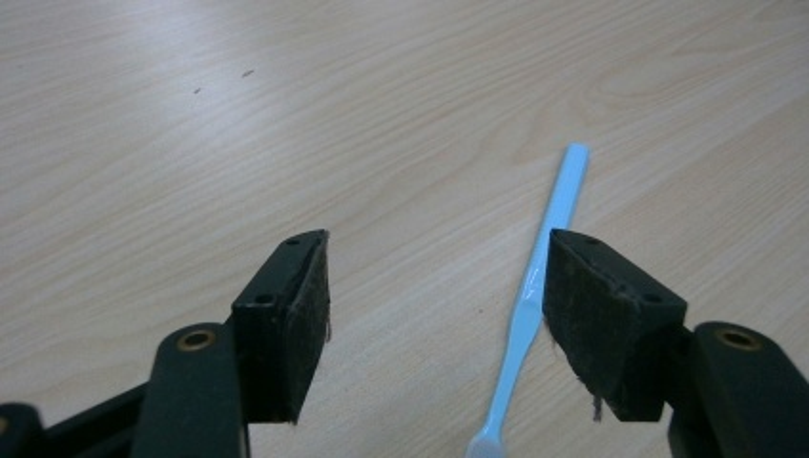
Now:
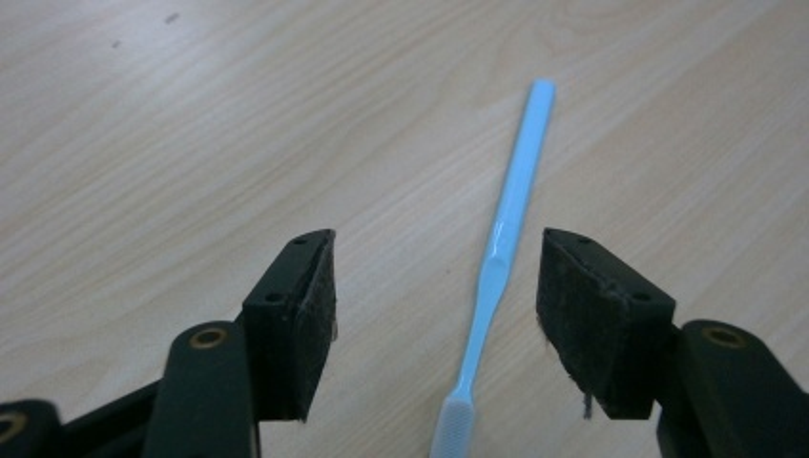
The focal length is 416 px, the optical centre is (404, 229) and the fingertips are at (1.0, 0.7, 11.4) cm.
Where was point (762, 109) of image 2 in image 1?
[795, 186]
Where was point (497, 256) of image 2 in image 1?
[530, 298]
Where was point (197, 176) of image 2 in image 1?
[250, 203]
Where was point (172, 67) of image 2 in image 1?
[242, 112]
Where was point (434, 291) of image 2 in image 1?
[465, 328]
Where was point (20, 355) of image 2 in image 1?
[61, 350]
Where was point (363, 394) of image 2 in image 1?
[387, 425]
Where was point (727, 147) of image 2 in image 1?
[762, 218]
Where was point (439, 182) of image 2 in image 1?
[476, 227]
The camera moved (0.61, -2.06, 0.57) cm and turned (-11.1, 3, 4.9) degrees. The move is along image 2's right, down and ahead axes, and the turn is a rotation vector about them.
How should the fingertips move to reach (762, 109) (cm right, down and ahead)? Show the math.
Match in image 1: (795, 186)
Lens distortion: small
Corrected for the turn = (795, 186) rotated by (11.1, -3, -4.9) degrees = (764, 73)
Disparity in y = 73 − 109 = -36 px
Pixels from centre = 73 − 229 = -156 px
Depth = (focal length × move down − pixels from centre × move ahead) ÷ disparity = (416 × (-2.06) − (-156) × 0.57) ÷ (-36) = (-856.96 − (-88.92)) ÷ (-36) = -768.04 ÷ (-36) = 21.3 cm
Right of the camera ≈ 18.5 cm
Down from the camera ≈ -6.2 cm
From the fingertips = (right, down, depth) − fingertips = (18.5, -6.2, 21.3) − (1.0, 0.7, 11.4) = (17.5, -6.9, 9.9) cm
If I closed now, would that point be between the fingertips? no
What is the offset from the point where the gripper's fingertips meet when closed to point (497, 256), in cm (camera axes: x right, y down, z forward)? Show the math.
Match in image 1: (530, 298)
Lens distortion: small
Corrected for the turn = (530, 298) rotated by (11.1, -3, -4.9) degrees = (507, 207)
Disparity in y = 207 − 256 = -49 px
Pixels from centre = 207 − 229 = -22 px
Depth = (focal length × move down − pixels from centre × move ahead) ÷ disparity = (416 × (-2.06) − (-22) × 0.57) ÷ (-49) = (-856.96 − (-12.54)) ÷ (-49) = -844.42 ÷ (-49) = 17.2 cm
Right of the camera = (x − centre x) × depth ÷ focal length = (497 − 404) × 17.2 ÷ 416 = 3.8 cm
Down from the camera = (y − centre y) × depth ÷ focal length = (256 − 229) × 17.2 ÷ 416 = 1.1 cm
From the fingertips = (right, down, depth) − fingertips = (3.8, 1.1, 17.2) − (1.0, 0.7, 11.4) = (2.8, 0.4, 5.8) cm
If I closed now, would that point be between the fingertips? no
